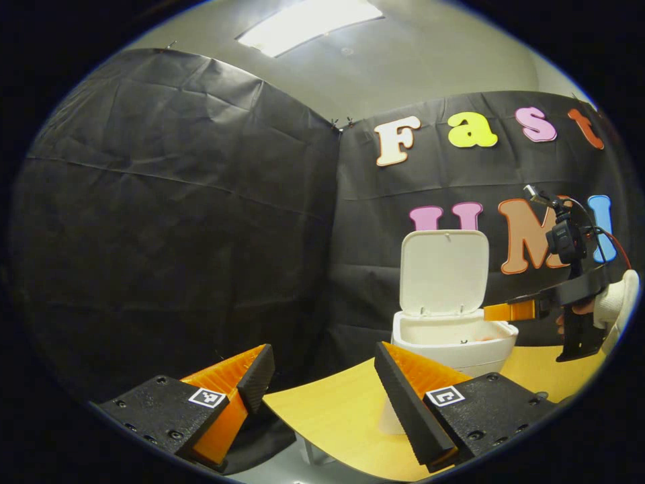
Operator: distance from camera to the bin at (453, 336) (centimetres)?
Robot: Maybe 33.7cm.
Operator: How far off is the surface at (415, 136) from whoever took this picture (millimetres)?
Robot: Its depth is about 830mm.
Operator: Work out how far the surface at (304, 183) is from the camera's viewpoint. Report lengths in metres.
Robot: Roughly 0.877m.
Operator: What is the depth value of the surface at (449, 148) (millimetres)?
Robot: It's roughly 711mm from the lens.
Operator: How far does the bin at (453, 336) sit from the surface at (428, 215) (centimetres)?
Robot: Somewhere around 57.6cm.
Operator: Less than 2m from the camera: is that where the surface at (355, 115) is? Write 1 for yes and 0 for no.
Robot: 1
